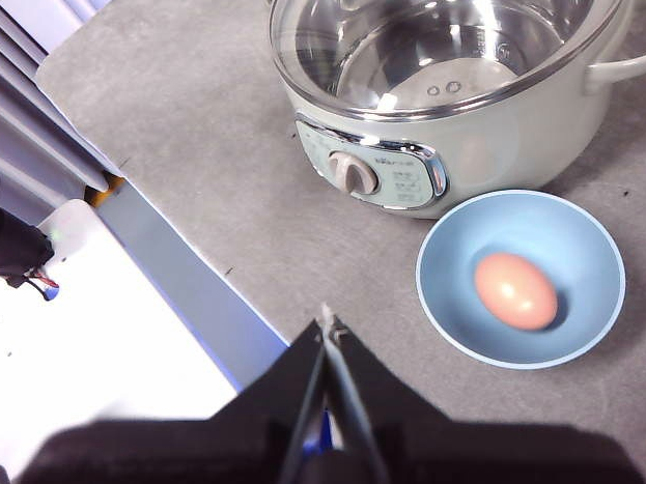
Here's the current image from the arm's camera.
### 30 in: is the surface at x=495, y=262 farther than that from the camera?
No.

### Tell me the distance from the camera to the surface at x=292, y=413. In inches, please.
3.2

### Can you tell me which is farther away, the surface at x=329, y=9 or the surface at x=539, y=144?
surface at x=329, y=9

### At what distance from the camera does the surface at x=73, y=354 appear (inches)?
17.9

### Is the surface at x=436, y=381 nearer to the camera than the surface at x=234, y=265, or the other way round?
surface at x=436, y=381

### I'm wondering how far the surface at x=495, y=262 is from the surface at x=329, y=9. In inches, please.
9.6

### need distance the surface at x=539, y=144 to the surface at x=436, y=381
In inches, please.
6.9

